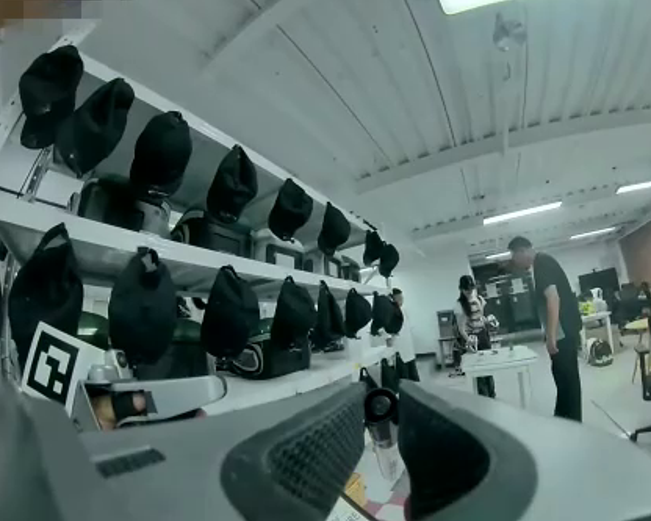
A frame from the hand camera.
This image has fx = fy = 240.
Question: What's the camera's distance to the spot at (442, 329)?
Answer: Around 166 in.

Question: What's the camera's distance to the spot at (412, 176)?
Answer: Around 91 in.

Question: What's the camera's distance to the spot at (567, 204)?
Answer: Around 100 in.

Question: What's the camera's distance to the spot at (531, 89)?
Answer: Around 48 in.

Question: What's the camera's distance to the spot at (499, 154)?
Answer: Around 71 in.

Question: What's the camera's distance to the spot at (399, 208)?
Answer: Around 136 in.

